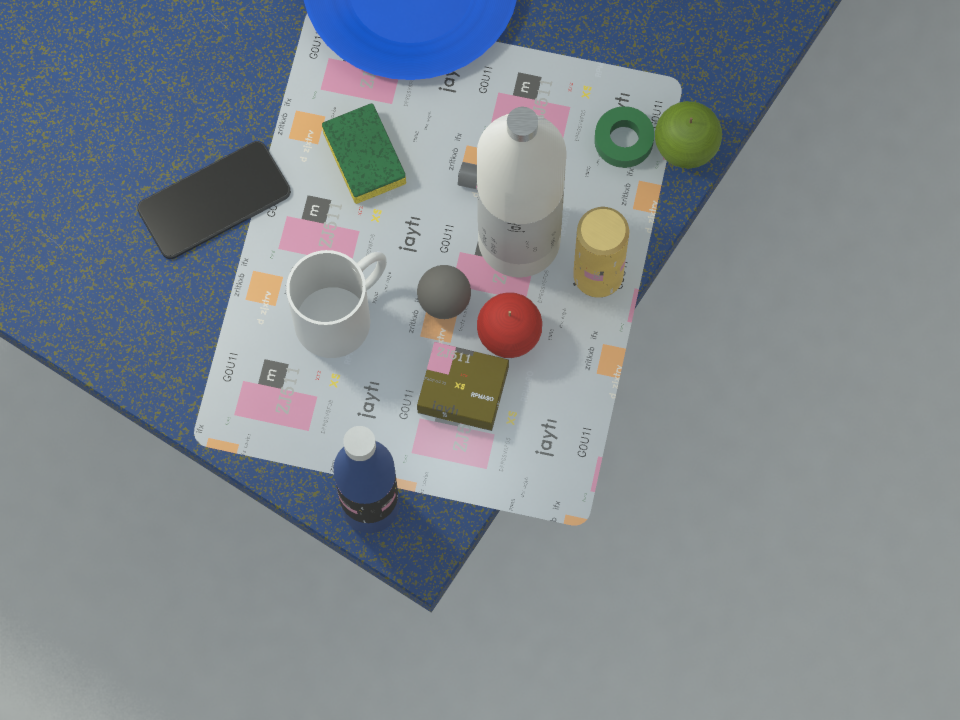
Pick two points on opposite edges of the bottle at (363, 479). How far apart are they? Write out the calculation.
Actual span: about 5.8 cm
Edges: (336, 483), (395, 475)
Span in pixels = sqrt((395 - 336)^2 + (483 - 475)^2) = 60 px
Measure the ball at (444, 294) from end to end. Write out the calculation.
Actual span: about 5.5 cm
Edges: (444, 265), (444, 318)
Span in pixels = 318 - 265 = 53 px
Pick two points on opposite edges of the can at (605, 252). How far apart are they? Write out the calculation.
Actual span: about 5.2 cm
Edges: (575, 249), (625, 254)
Span in pixels = sqrt((625 - 575)^2 + (254 - 249)^2) = 50 px
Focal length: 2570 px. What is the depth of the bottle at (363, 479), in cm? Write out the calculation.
Depth = focal length * actual span / span in pixels = 2570 * 5.8 / 60 = 248.4 cm
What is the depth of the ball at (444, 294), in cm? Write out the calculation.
Depth = focal length * actual span / span in pixels = 2570 * 5.5 / 53 = 266.7 cm
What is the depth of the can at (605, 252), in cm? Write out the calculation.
Depth = focal length * actual span / span in pixels = 2570 * 5.2 / 50 = 267.3 cm
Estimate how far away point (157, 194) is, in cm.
275.1
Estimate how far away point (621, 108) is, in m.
2.768
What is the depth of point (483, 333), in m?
2.660
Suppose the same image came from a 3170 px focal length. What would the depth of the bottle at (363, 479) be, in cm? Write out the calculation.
Depth = focal length * actual span / span in pixels = 3170 * 5.8 / 60 = 306.4 cm
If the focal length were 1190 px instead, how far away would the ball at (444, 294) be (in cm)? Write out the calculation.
Depth = focal length * actual span / span in pixels = 1190 * 5.5 / 53 = 123.5 cm
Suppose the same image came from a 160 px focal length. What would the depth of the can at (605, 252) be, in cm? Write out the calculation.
Depth = focal length * actual span / span in pixels = 160 * 5.2 / 50 = 16.6 cm
